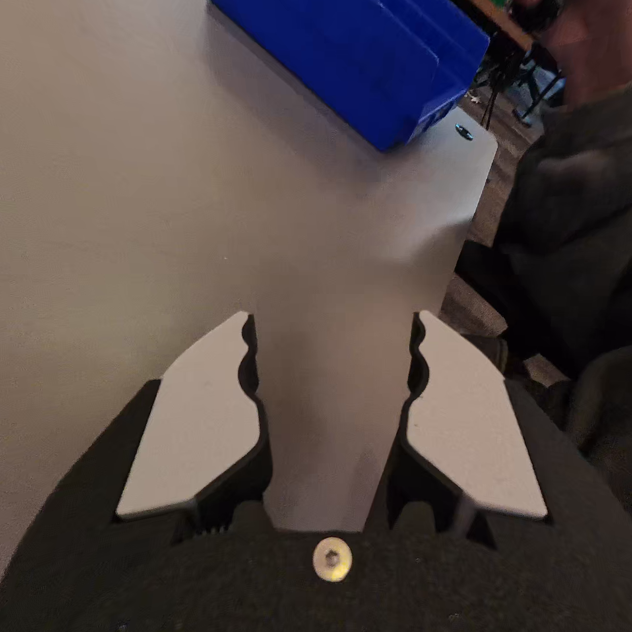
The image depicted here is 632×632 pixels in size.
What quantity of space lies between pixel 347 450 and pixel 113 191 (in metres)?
0.226

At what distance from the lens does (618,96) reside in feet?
0.847

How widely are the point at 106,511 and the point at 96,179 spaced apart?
0.231 metres

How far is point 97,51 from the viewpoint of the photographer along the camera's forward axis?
0.938ft

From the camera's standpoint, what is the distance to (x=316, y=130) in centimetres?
35.5

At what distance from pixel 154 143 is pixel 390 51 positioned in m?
0.231

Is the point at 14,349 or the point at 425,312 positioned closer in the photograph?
the point at 425,312

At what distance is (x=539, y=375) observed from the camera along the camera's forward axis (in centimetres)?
43.4

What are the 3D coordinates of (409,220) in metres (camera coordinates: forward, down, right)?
(0.341, -0.099, 0.101)

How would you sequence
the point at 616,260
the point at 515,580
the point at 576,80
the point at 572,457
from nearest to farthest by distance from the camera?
the point at 515,580 < the point at 572,457 < the point at 576,80 < the point at 616,260

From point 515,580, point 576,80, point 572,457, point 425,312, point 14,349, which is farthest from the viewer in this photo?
point 576,80

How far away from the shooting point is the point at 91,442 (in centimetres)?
15.3

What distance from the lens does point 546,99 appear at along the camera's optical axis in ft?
10.978

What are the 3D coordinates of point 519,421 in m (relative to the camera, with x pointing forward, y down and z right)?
(0.072, 0.026, 0.049)

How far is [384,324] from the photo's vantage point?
0.256m

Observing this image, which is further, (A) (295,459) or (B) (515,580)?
(A) (295,459)

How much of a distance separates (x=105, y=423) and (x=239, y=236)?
14.8 cm

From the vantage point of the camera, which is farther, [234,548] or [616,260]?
[616,260]

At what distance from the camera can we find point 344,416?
20.4 centimetres

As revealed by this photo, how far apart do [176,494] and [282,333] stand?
15.8 cm

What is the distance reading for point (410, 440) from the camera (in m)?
0.069

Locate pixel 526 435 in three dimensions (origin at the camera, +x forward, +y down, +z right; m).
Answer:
(0.068, 0.028, 0.049)

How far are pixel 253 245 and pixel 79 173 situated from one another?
114 mm
